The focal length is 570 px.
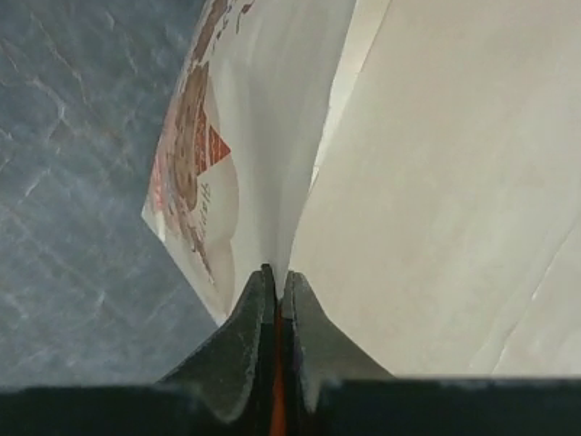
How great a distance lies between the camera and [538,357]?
0.305 meters

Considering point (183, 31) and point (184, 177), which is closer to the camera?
point (184, 177)

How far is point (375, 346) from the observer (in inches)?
12.35

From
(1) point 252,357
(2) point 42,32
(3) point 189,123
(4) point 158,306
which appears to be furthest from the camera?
(4) point 158,306

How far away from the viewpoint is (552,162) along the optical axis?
0.305 m

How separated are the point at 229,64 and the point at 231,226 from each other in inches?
2.00

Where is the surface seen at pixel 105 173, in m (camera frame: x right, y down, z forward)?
(-0.131, -0.032, 0.400)

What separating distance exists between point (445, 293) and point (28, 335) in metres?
0.295

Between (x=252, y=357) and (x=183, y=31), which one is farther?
(x=183, y=31)

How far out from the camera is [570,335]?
0.304 meters

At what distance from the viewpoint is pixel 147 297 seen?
44.8cm

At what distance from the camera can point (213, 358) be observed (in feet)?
0.301

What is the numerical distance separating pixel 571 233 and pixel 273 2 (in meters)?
0.227

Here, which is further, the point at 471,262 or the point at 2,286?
the point at 2,286

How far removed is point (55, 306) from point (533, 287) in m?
0.323

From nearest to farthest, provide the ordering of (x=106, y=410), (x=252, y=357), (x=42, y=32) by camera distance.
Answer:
(x=106, y=410)
(x=252, y=357)
(x=42, y=32)

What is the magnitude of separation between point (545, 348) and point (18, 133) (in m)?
0.343

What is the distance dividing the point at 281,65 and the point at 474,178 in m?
0.202

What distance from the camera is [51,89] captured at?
1.197ft

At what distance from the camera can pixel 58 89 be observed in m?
0.367

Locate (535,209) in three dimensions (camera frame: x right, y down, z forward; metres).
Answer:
(0.135, -0.005, 0.311)

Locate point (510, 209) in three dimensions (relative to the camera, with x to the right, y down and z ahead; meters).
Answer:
(0.122, -0.005, 0.314)

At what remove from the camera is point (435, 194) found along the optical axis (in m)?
0.327
